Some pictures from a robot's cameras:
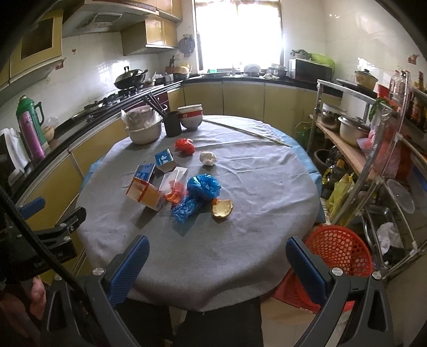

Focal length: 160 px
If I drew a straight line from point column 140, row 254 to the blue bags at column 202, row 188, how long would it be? 25.8 centimeters
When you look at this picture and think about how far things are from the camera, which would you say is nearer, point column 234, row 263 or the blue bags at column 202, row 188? point column 234, row 263
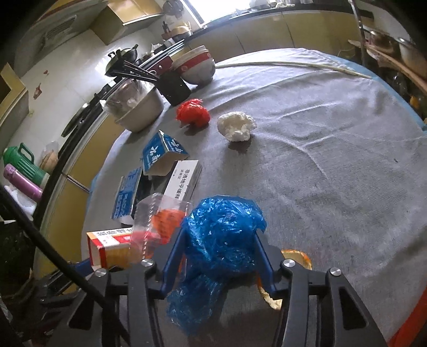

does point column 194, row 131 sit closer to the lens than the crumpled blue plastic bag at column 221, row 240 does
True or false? false
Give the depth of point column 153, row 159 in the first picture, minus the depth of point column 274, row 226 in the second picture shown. 40.8 centimeters
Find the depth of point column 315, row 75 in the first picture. 120.8 centimeters
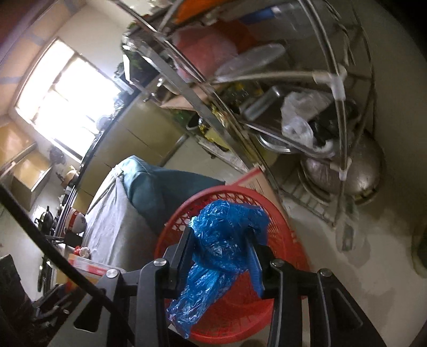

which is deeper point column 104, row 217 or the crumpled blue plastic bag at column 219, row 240 point column 104, row 217
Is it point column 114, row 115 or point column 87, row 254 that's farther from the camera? point column 114, row 115
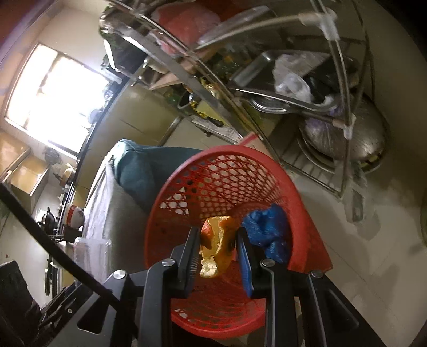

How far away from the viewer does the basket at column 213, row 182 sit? 26.8 centimeters
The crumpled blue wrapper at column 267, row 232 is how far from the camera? 20.6 centimeters
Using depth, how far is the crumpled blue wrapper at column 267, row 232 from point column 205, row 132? 109.2 centimeters
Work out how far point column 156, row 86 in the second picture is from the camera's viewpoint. 38.8 centimeters
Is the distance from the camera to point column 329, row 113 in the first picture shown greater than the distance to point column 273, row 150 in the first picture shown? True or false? true
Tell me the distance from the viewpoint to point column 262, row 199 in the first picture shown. 38.7 centimeters
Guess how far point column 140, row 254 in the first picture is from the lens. 9.6 centimeters
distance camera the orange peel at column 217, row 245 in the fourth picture 11.2 centimeters
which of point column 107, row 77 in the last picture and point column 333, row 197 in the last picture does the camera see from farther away point column 107, row 77 in the last picture
